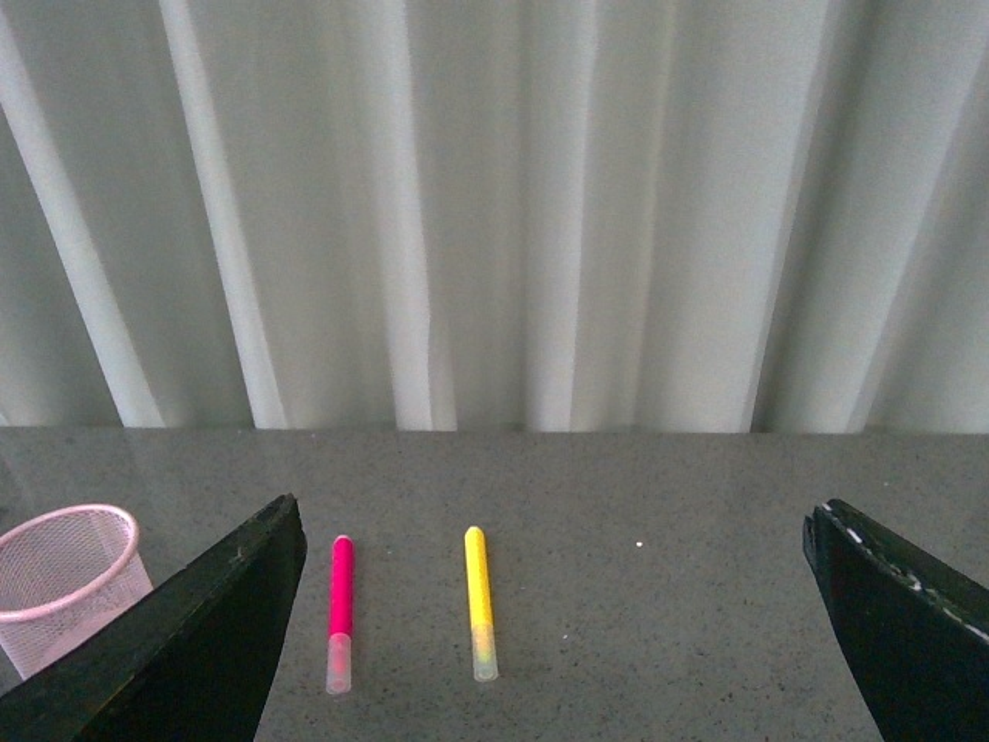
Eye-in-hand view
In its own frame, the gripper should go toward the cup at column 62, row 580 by 11 inches to the left and 9 inches down.
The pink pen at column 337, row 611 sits 15 inches from the gripper's fingertips.
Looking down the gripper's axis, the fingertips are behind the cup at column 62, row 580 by 8 inches.
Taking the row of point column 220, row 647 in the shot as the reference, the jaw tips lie above it.
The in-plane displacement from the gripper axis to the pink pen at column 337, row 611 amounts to 5 inches to the left and 11 inches down.
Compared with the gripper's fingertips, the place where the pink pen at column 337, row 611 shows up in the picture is lower.
